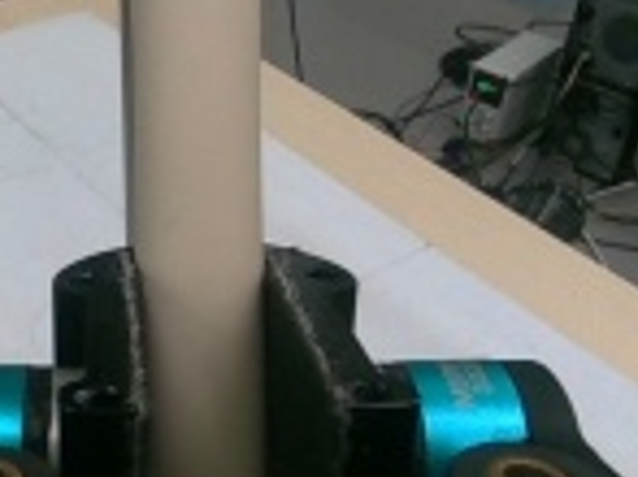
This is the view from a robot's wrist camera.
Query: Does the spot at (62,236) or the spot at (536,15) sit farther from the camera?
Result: The spot at (536,15), I'd say.
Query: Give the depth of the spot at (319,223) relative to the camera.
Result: That's 579 mm.
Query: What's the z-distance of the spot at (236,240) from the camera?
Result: 97 mm or so.
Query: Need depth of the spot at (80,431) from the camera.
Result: The depth is 72 mm.
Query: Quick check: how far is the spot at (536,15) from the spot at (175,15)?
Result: Best guess: 2502 mm.
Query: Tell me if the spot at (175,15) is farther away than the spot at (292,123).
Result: No.
